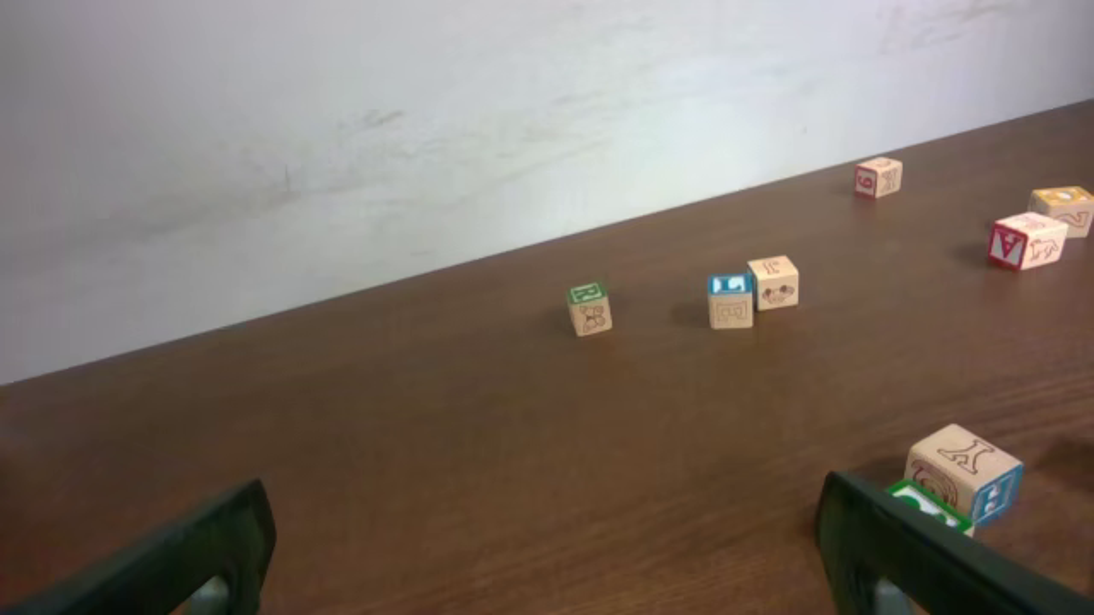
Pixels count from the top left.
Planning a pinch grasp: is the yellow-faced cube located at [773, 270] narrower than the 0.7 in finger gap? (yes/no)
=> no
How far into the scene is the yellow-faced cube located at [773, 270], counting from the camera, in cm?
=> 42.0
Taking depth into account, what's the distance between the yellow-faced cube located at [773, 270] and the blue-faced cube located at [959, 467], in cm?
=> 20.4
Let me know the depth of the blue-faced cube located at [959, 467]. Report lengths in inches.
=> 9.5
